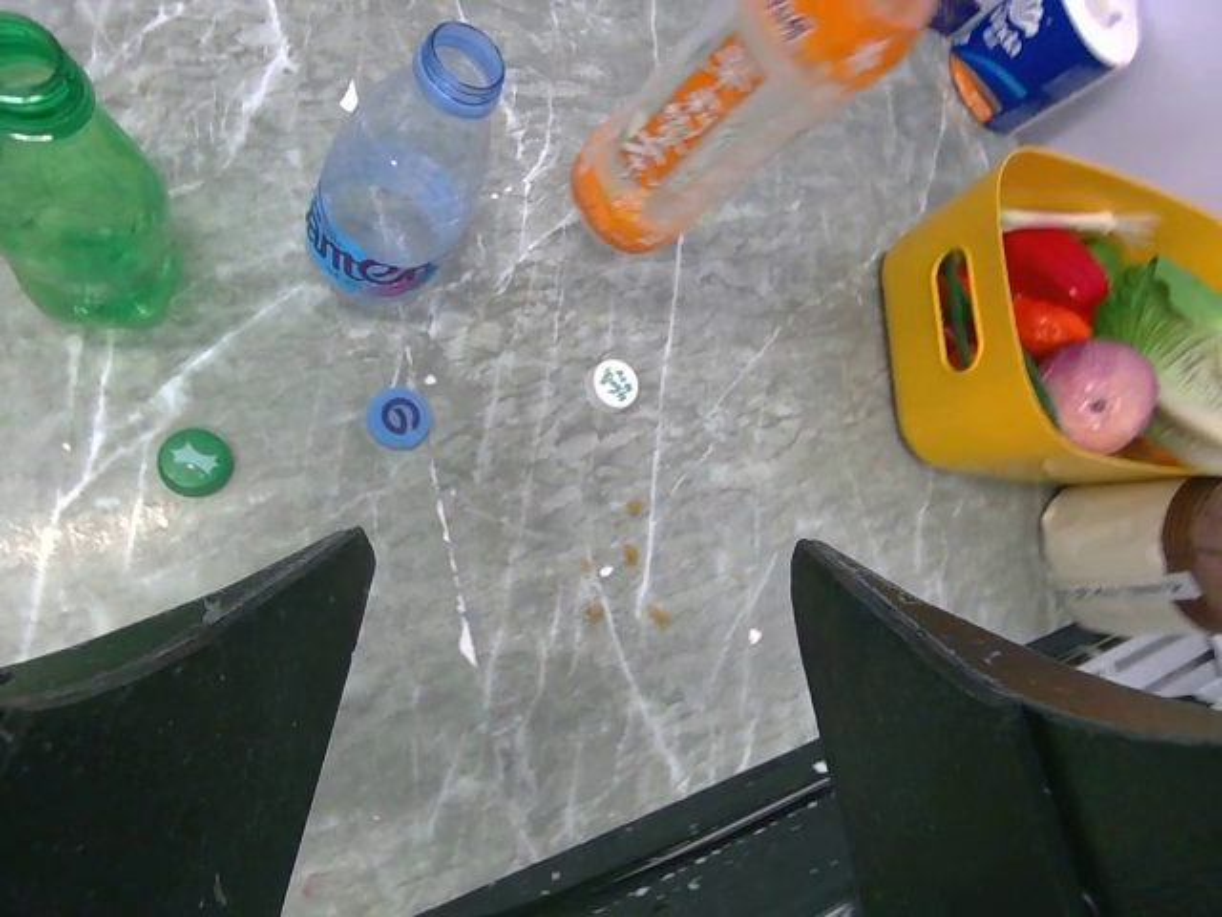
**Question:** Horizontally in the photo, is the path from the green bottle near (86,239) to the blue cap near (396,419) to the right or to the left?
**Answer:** right

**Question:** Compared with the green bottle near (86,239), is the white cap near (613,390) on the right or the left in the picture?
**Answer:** right

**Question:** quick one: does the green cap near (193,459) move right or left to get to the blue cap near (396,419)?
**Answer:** right

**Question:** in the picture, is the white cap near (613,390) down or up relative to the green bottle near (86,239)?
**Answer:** down

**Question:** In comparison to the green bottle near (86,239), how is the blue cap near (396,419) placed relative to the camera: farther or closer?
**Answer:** farther

